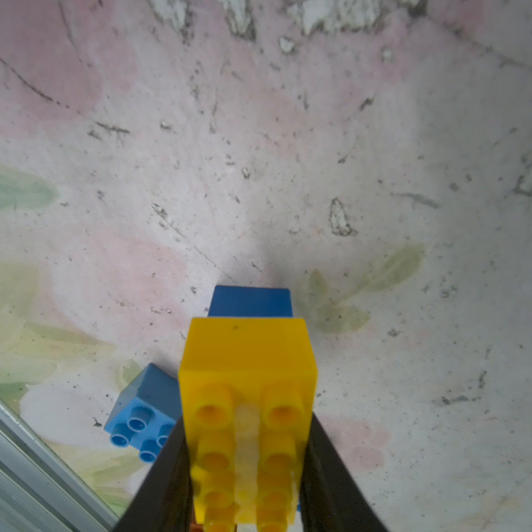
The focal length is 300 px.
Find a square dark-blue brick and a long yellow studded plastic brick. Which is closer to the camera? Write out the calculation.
Square dark-blue brick: pixel (251, 302), depth ≈ 12.0 cm
Long yellow studded plastic brick: pixel (248, 354), depth ≈ 7.4 cm
Comparison: 7.4 < 12.0
Answer: long yellow studded plastic brick
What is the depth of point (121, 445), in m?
0.14
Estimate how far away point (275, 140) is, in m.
0.10
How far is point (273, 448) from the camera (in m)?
0.08
